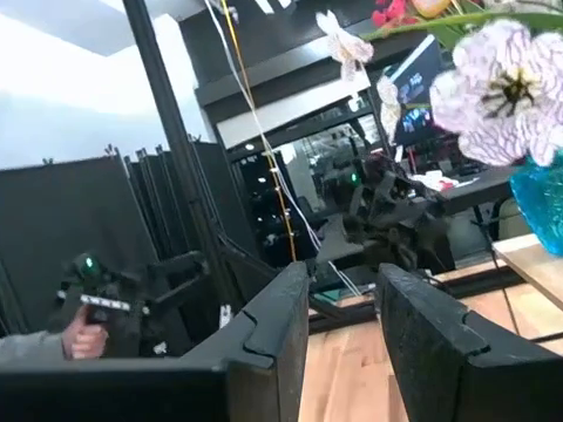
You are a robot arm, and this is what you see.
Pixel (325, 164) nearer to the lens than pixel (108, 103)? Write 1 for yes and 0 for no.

0

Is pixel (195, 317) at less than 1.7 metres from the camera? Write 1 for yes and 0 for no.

0

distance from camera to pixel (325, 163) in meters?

3.56 metres

